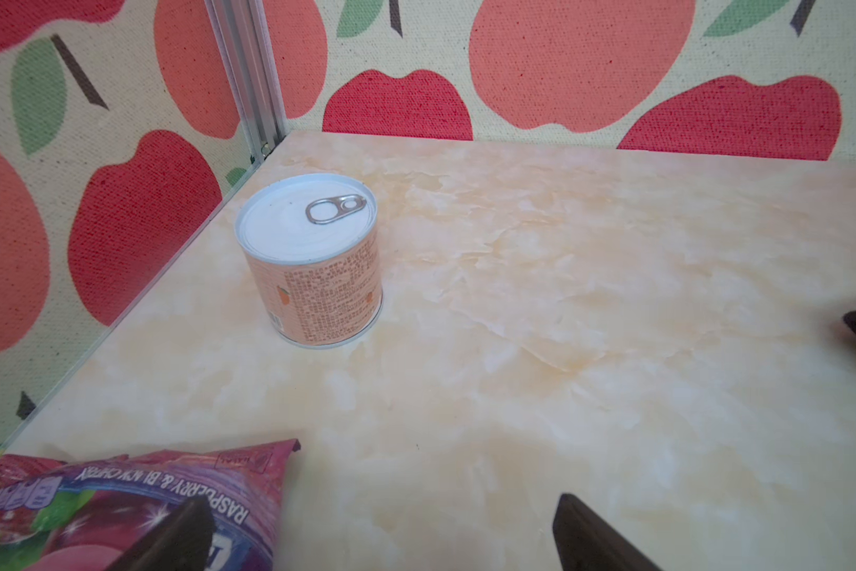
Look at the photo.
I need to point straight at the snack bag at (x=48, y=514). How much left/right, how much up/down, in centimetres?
Left 12.4 centimeters; down 3.4 centimeters.

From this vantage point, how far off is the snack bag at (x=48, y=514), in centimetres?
13.0 centimeters.

